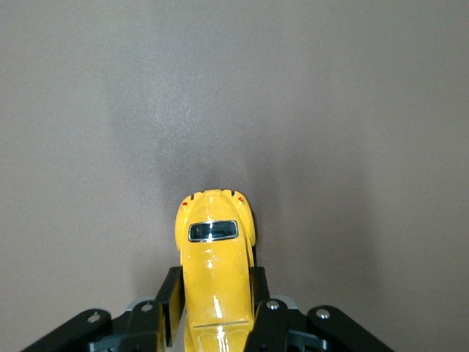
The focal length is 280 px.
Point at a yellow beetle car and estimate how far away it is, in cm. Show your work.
Pixel: (215, 235)
Edge pixels: (182, 270), (248, 270)
Size in the image = 248 - 182 = 66 px
True size ≈ 3.5 cm
Distance = focal length · true size / size in the image = 280 · 3.5 / 66 = 14.8 cm
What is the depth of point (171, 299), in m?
0.127
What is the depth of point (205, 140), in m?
0.183
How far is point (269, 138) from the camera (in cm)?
18.4
